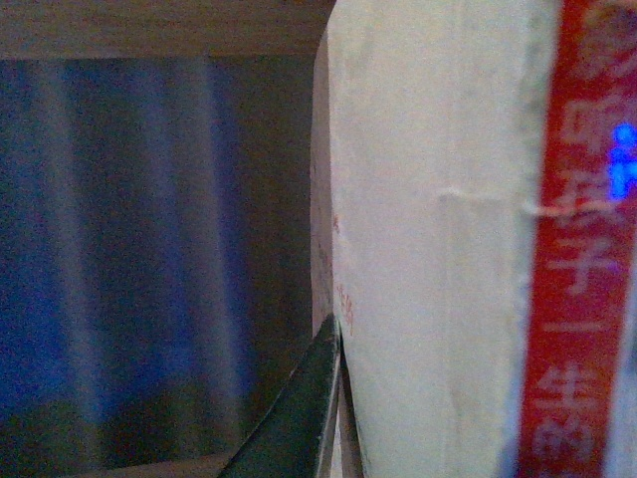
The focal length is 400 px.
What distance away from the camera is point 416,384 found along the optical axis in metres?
0.067

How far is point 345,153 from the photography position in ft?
0.287

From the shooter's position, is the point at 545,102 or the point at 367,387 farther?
the point at 367,387

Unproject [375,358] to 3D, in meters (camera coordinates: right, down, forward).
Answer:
(0.011, 0.022, 0.077)

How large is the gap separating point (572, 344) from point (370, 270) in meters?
0.036

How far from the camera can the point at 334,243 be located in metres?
0.096

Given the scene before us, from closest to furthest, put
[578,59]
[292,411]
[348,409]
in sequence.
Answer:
[578,59], [292,411], [348,409]

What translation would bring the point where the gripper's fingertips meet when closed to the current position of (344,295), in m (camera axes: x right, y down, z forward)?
(-0.003, -0.010, -0.012)

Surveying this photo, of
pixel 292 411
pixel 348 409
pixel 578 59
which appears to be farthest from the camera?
pixel 348 409

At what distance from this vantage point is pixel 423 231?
6.2cm

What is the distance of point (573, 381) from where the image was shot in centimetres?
5.2

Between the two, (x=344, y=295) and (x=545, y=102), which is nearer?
(x=545, y=102)

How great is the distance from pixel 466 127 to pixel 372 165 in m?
0.022

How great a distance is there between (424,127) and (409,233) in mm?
16

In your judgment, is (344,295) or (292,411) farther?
(344,295)

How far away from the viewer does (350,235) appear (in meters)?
0.086

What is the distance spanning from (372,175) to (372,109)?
0.012 metres

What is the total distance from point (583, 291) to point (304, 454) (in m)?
0.045

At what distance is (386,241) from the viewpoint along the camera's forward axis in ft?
0.232

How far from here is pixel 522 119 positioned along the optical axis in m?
0.049

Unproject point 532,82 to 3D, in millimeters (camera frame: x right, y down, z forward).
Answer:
(26, -20, 47)

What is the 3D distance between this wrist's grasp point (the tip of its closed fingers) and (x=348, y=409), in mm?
20

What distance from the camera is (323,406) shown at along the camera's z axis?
0.068 m

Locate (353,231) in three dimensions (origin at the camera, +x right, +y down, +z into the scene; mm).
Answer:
(8, -3, 85)
